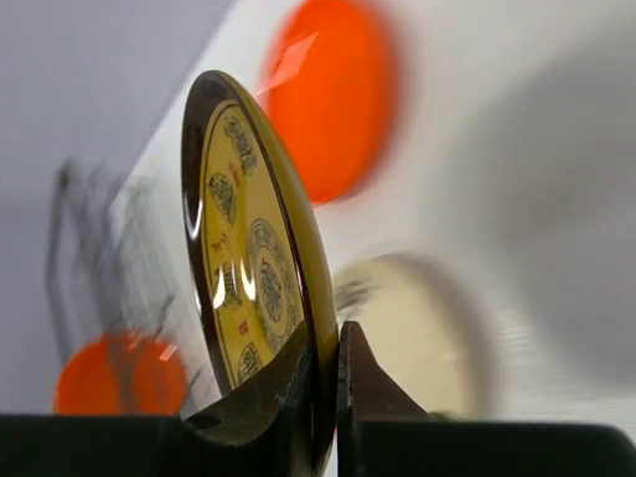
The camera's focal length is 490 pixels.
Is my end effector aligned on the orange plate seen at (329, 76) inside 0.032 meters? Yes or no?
no
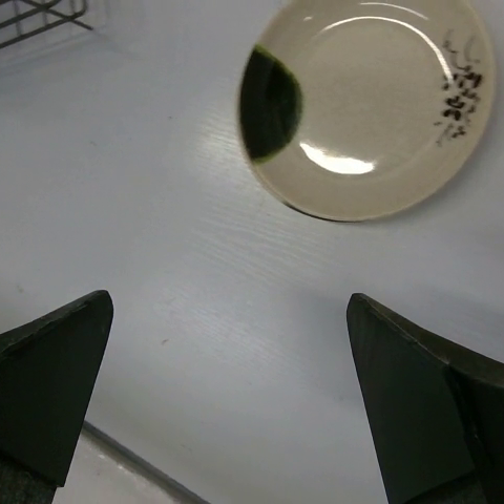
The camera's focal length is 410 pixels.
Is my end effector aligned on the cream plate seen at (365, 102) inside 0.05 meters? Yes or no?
no
